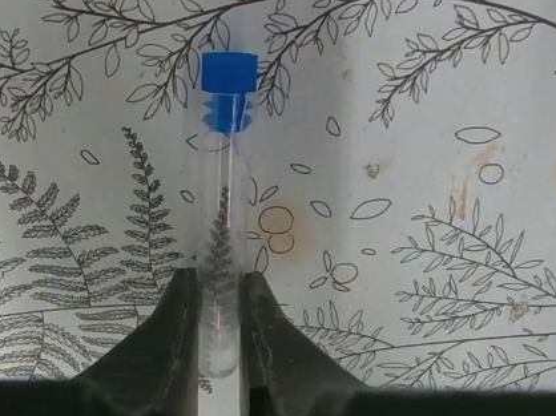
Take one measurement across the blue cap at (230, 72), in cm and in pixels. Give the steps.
Real span ~ 1.2 cm
Edges: (202, 72), (256, 72)
Apparent span = 256 - 202 = 54 px
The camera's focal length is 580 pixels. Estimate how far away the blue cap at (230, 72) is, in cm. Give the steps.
Distance from the camera = focal length * real span / apparent span = 580 * 1.2 / 54 = 12.9 cm
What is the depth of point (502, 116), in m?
0.142
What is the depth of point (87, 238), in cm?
14.8
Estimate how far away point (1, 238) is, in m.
0.147
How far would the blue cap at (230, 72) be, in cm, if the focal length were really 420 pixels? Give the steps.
Distance from the camera = focal length * real span / apparent span = 420 * 1.2 / 54 = 9.3 cm
